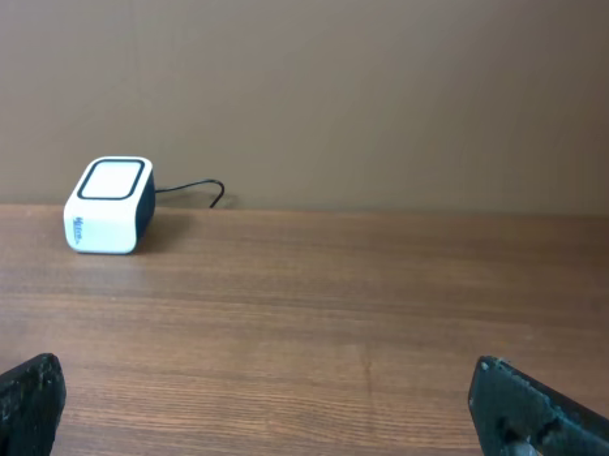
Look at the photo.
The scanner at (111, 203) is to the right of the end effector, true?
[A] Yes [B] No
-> [B]
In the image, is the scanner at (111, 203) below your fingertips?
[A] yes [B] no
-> [B]
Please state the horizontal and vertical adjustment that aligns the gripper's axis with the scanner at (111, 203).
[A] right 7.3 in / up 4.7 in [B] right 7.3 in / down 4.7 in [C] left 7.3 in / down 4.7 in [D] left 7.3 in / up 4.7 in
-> [C]
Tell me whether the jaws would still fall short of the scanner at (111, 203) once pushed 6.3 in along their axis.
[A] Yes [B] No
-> [A]
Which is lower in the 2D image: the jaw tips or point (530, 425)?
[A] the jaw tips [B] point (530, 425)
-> [B]
